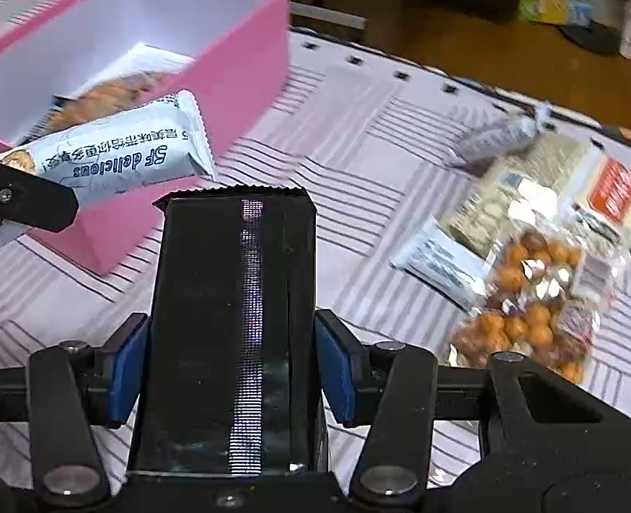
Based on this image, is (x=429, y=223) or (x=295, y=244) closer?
(x=295, y=244)

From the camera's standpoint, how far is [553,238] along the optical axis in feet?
1.17

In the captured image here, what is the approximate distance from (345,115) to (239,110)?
104mm

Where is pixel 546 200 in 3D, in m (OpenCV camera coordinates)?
(0.175, -0.038, 0.378)

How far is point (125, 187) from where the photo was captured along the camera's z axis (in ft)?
0.65

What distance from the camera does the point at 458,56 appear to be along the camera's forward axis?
139.1 centimetres

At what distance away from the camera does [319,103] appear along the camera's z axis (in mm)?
510

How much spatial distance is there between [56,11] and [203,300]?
464mm

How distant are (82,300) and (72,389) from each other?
0.31m

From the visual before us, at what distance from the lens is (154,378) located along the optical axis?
11.0cm

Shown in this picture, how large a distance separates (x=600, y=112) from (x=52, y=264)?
1394mm

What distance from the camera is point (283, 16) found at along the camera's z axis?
456 millimetres

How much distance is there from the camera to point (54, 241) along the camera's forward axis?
36.7 cm

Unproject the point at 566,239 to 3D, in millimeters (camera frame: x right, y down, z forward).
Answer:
(180, -9, 354)

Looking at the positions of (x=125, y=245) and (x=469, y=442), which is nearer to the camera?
(x=469, y=442)

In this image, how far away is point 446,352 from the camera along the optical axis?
0.34 m

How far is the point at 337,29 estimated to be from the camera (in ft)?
4.65

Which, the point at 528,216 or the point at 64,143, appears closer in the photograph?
the point at 64,143

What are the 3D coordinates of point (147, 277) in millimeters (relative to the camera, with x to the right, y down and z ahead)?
(-120, 16, 373)

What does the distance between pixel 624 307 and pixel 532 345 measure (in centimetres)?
11.7

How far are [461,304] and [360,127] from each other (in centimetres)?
20.4

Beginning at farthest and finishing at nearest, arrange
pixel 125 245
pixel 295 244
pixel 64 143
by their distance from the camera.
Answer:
pixel 125 245
pixel 64 143
pixel 295 244

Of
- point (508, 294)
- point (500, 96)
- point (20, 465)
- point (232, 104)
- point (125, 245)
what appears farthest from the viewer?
point (500, 96)
